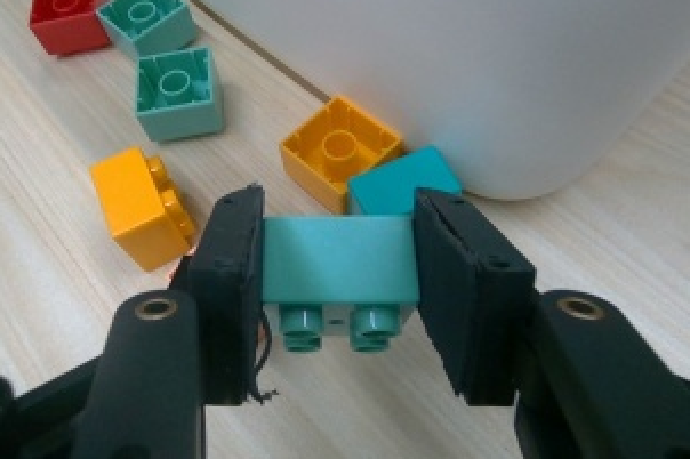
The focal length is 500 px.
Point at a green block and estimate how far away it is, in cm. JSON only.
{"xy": [339, 259], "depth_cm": 9.7}
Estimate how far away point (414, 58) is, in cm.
14.2
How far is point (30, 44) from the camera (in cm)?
25.4
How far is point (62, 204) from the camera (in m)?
0.203
